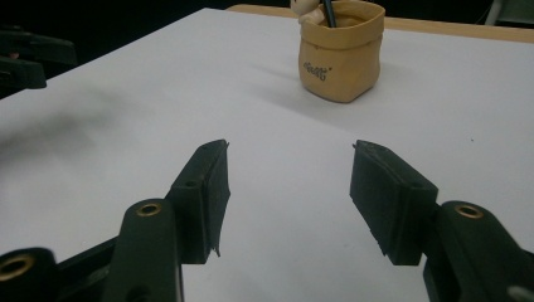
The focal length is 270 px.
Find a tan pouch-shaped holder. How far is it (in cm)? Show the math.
Position in the image: (340, 49)
Edge pixels: (300, 47), (378, 54)
Apparent size = sqrt((378 - 300)^2 + (54 - 47)^2) = 78 px
Real size ≈ 7.4 cm
Distance from the camera = focal length * real size / apparent size = 270 * 7.4 / 78 = 25.6 cm
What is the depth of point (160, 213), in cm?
6.8
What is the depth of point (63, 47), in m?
0.29
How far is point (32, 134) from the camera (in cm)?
34.2
